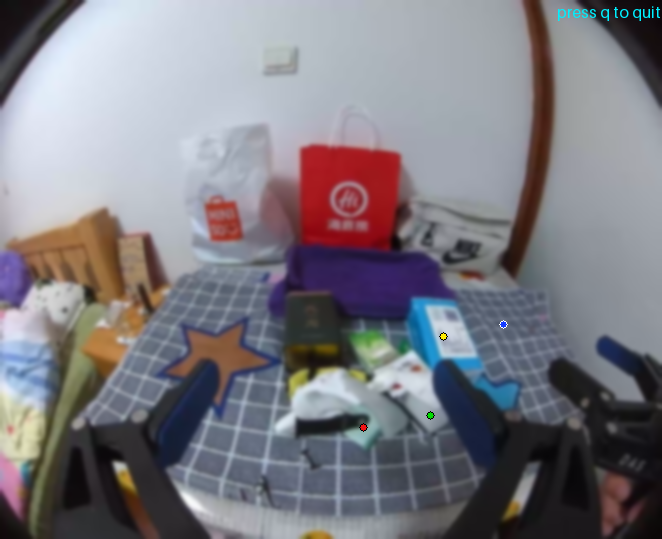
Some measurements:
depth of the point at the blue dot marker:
45.1 cm.
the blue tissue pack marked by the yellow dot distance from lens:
35.1 cm.
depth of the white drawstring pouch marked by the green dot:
24.8 cm.
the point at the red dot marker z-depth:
27.8 cm.
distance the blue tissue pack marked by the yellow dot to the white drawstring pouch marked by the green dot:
13.9 cm.
